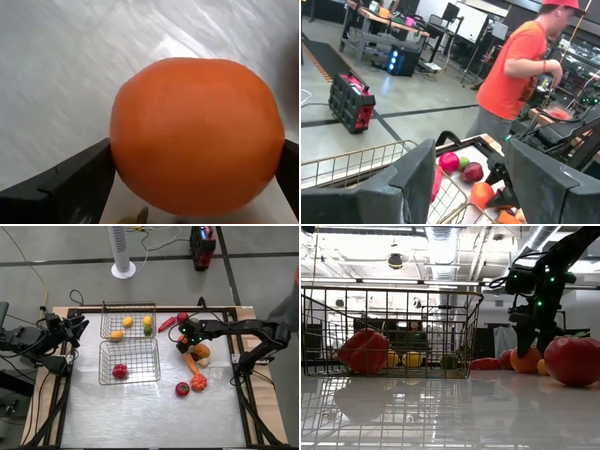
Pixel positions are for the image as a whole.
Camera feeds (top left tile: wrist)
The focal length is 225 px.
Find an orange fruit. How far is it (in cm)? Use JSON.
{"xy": [196, 133], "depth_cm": 8.0}
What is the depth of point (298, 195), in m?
0.085
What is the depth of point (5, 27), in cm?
14.1
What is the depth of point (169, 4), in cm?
13.6
